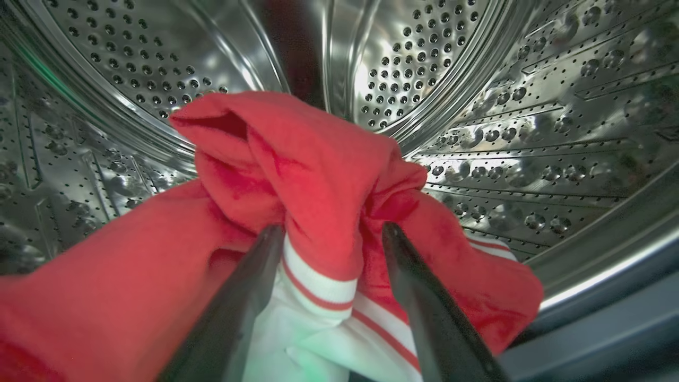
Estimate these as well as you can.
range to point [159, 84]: 11.5 inches.
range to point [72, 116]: 10.1 inches.
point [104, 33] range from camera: 10.0 inches.
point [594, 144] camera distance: 7.5 inches.
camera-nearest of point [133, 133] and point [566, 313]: Point [566, 313].
